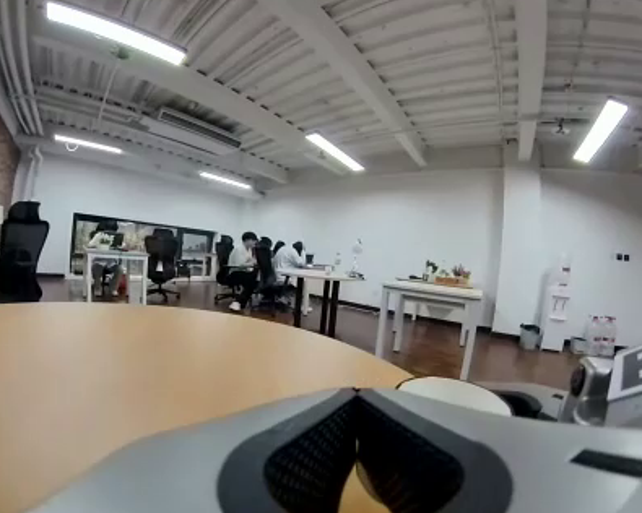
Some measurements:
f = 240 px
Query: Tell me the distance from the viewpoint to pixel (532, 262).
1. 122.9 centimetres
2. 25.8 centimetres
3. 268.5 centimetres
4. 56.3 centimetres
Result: 3
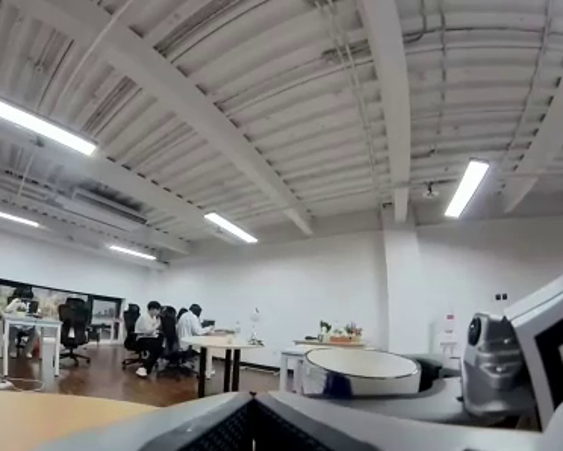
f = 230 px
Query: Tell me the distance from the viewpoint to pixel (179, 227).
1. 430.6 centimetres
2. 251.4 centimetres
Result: 1
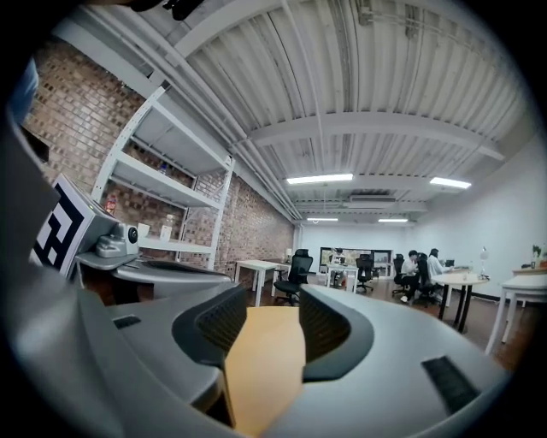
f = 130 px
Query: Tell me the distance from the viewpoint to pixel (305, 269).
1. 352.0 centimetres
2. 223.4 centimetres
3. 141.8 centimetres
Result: 2
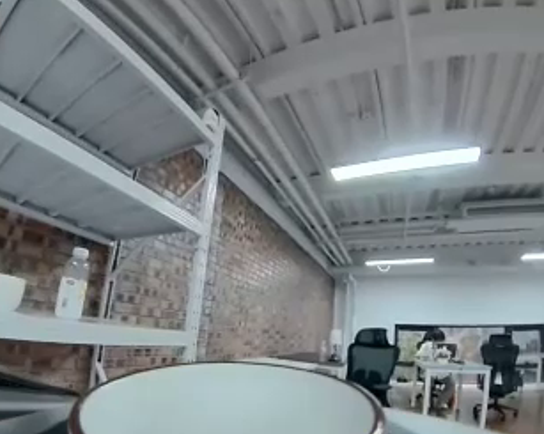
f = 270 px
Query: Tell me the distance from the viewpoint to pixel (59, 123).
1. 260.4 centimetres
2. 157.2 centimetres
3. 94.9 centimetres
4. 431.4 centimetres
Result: 3
